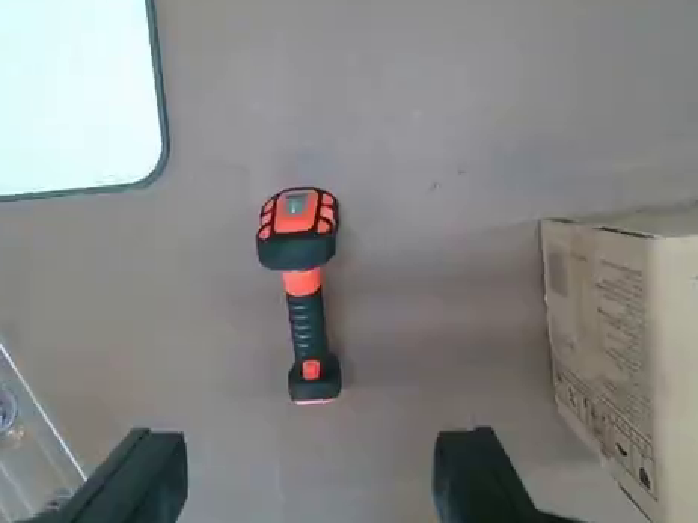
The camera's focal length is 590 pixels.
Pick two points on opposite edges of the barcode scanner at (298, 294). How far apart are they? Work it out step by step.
Actual size ≈ 20.7 cm
Opposite edges: (297, 187), (300, 403)
Size in the image = √((300 - 297)² + (403 - 187)²) = 216 px
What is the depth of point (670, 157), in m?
0.565
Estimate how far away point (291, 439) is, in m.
0.609
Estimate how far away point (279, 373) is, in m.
0.601
